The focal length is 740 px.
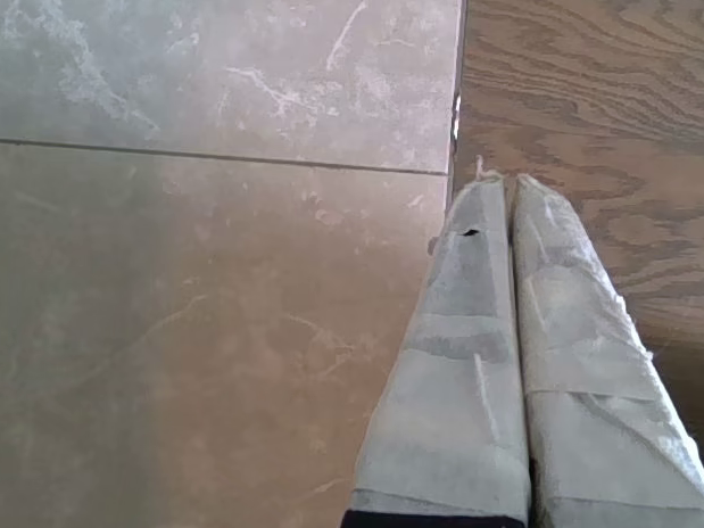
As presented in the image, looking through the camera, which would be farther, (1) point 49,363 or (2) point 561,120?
(1) point 49,363

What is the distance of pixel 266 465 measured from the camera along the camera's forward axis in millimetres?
603

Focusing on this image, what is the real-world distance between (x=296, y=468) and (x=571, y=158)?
1.077 feet

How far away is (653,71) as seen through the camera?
0.550 m

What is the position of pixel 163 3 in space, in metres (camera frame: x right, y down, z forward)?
(-0.146, -0.205, 0.595)

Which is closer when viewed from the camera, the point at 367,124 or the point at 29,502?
the point at 367,124

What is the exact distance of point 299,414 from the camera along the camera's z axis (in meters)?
0.597

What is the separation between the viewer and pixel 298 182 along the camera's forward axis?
58.7cm

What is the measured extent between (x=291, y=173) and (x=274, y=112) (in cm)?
5.0

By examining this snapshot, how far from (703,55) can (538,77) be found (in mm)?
131

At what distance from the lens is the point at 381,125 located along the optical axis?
0.578 m

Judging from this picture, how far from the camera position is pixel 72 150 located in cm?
60.9

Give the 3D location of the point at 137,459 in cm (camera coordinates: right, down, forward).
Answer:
(-16.8, 15.5, 61.6)

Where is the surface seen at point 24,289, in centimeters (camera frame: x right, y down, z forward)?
(-25.7, 2.0, 62.0)

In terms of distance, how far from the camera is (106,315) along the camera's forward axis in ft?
2.007

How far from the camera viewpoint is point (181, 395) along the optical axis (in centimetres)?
60.8

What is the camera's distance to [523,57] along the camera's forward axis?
0.563 meters

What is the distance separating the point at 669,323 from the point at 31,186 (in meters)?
0.518

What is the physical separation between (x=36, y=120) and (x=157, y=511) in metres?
0.326

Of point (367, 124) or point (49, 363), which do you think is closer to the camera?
point (367, 124)

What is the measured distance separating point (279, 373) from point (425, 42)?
286 millimetres
